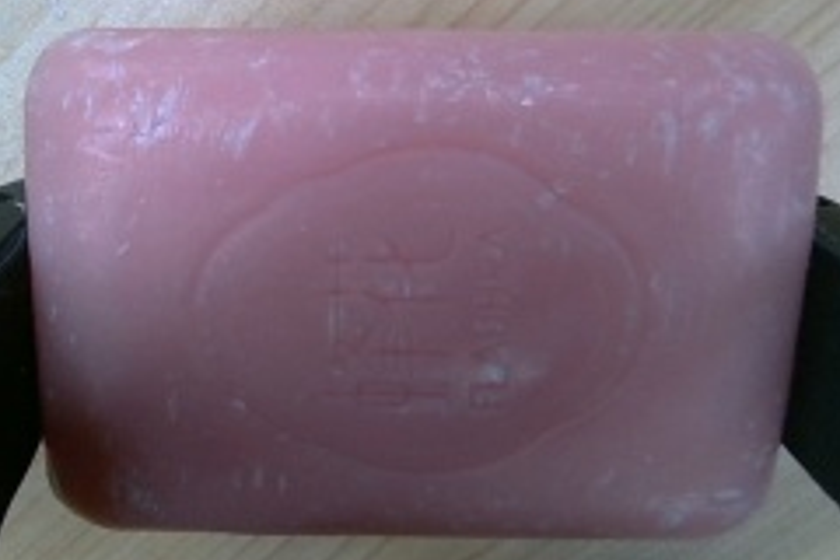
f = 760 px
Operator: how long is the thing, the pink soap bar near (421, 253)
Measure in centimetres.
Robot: 6.9 cm.
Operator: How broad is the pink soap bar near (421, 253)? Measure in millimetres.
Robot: 47 mm.
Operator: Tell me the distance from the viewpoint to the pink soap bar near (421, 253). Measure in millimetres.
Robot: 67 mm.
